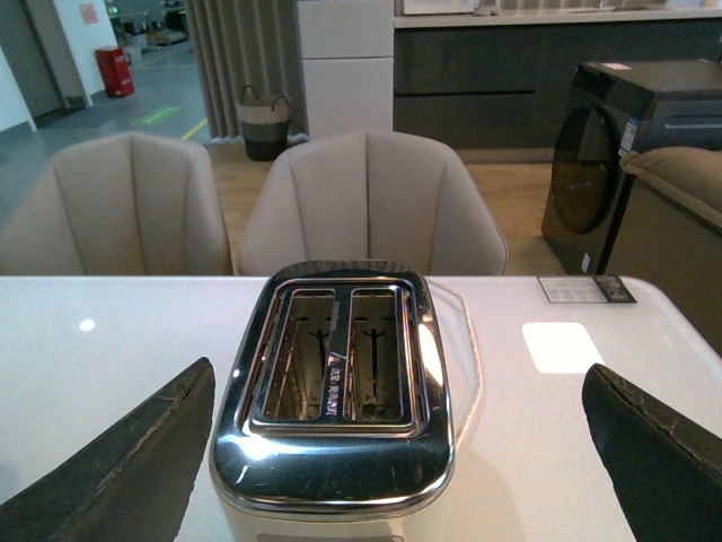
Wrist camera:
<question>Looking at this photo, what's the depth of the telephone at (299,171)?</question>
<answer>I don't see any telephone in this image.</answer>
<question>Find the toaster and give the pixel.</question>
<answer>(340,390)</answer>
